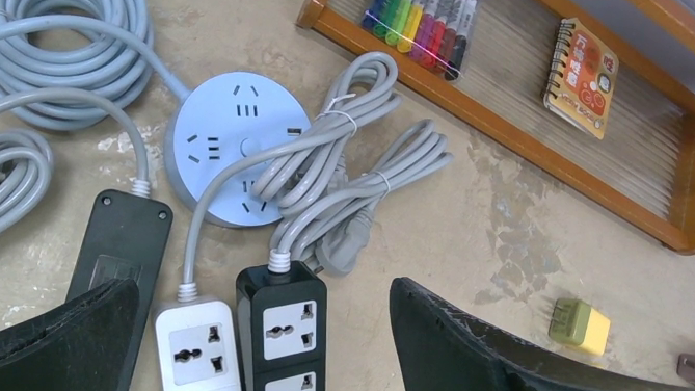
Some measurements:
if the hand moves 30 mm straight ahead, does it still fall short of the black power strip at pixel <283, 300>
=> yes
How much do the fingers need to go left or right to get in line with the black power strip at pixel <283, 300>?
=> right by 7 mm
